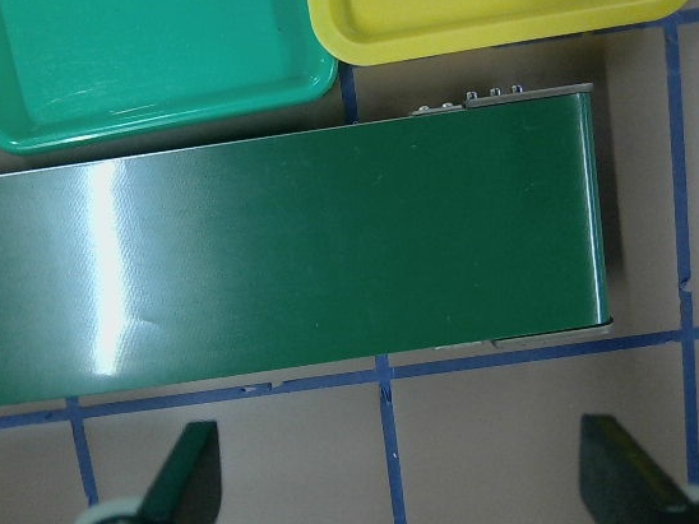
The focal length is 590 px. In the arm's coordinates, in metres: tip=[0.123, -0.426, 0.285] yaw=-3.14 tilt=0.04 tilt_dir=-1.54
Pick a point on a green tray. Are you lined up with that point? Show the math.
Green tray: pixel (121, 23)
Going straight down, the gripper lands at: (372, 283)
Gap right in the picture ~ -0.174 m
Gap up in the picture ~ 0.180 m
Picture right, in the arm's axes = (cos(yaw), sin(yaw)) = (cos(-3.14), sin(-3.14)) = (-1.000, -0.002)
Picture up, in the arm's axes = (-sin(yaw), cos(yaw)) = (0.002, -1.000)
Move = gap right * picture right + gap up * picture up = -0.174 * (-1.000, -0.002) + 0.180 * (0.002, -1.000) = (0.174, -0.180) m
New position = tip + move = (0.123, -0.426) + (0.174, -0.180) = (0.297, -0.606) m
Length of the move = sqrt(0.174**2 + (-0.180)**2) = 0.250 m
Lined up (within 0.02 m)? 0.250 >= 0.02, so no
